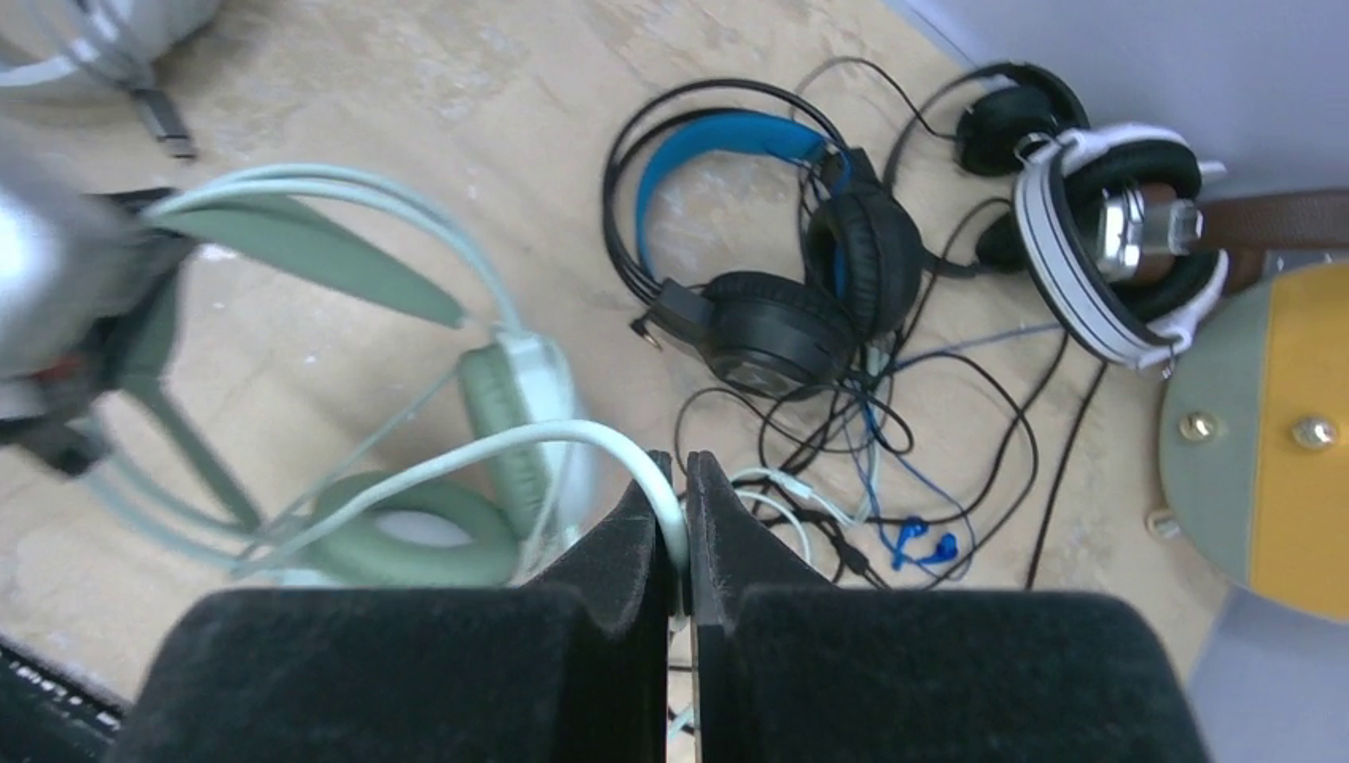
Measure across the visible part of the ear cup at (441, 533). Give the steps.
Physical size ≈ 8.0 cm
Opposite edges: (331, 533), (513, 533)
Size in pixels = 513 - 331 = 182 px
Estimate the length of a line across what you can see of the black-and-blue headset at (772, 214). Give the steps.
Physical size ≈ 18.8 cm
Opposite edges: (637, 329), (852, 148)
Size in pixels = √((852 - 637)² + (329 - 148)²) = 281 px
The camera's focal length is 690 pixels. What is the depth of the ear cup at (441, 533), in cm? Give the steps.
Distance = focal length · physical size / size in pixels = 690 · 8.0 / 182 = 30.3 cm
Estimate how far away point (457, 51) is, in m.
0.472
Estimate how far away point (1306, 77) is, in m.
0.439
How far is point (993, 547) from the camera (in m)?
0.537
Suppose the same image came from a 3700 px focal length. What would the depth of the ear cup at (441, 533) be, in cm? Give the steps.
Distance = focal length · physical size / size in pixels = 3700 · 8.0 / 182 = 162.6 cm
